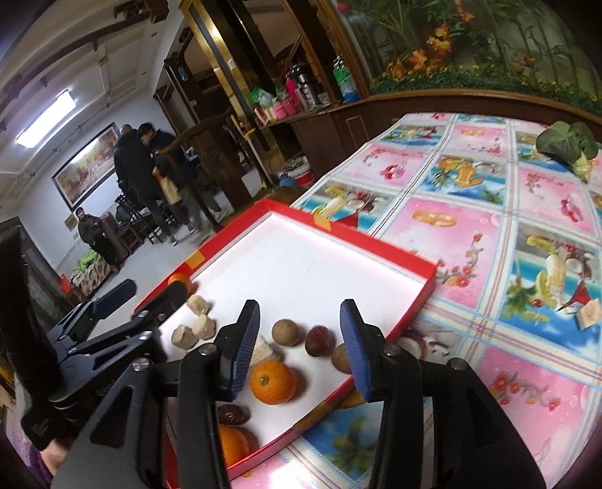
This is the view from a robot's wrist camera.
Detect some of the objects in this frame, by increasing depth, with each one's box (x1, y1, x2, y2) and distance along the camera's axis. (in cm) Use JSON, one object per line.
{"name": "orange fruit", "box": [249, 360, 297, 405], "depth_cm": 12.8}
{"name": "brown round nut", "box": [217, 404, 250, 425], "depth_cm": 13.0}
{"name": "brown round nut", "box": [331, 343, 352, 374], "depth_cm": 13.4}
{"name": "brown round nut", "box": [305, 325, 333, 357], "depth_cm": 15.1}
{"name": "beige candy cube", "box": [249, 335, 281, 367], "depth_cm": 15.2}
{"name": "brown round nut", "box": [272, 319, 299, 346], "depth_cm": 16.1}
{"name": "beige candy cube", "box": [171, 325, 198, 350], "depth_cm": 19.7}
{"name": "beige candy cube", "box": [192, 314, 216, 340], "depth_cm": 20.1}
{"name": "beige candy cube", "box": [186, 295, 209, 316], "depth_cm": 22.6}
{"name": "red white box", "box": [161, 199, 436, 480], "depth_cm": 24.0}
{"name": "wooden chair", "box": [156, 110, 231, 231], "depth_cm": 92.2}
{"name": "silver thermos", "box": [290, 63, 321, 110], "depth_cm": 143.9}
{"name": "pink thermos", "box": [284, 74, 299, 106], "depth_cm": 154.2}

